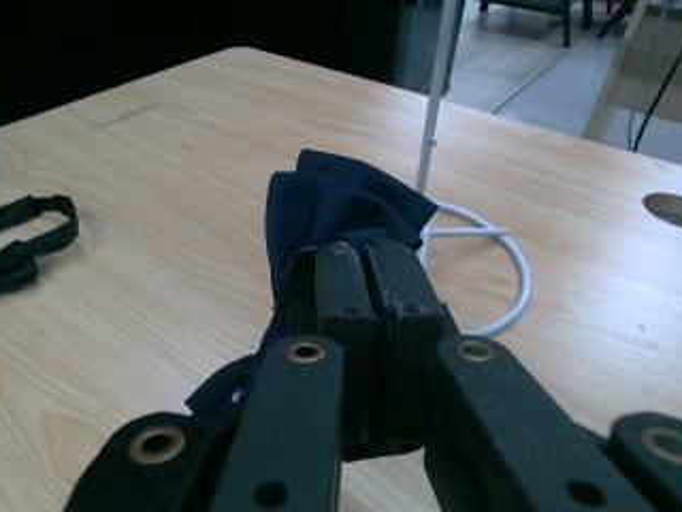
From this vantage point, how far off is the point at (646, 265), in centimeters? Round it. It's 32 cm away.
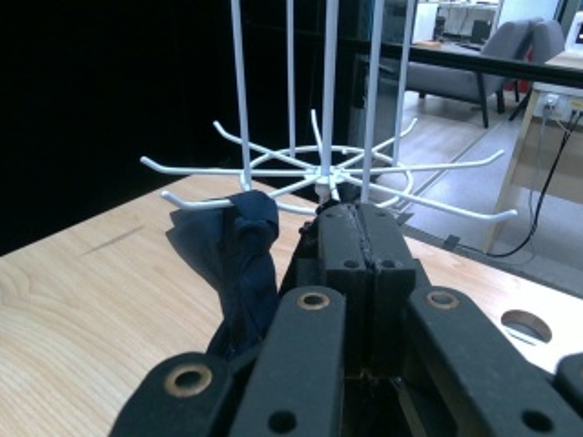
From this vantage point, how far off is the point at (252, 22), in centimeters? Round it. It's 133 cm away.
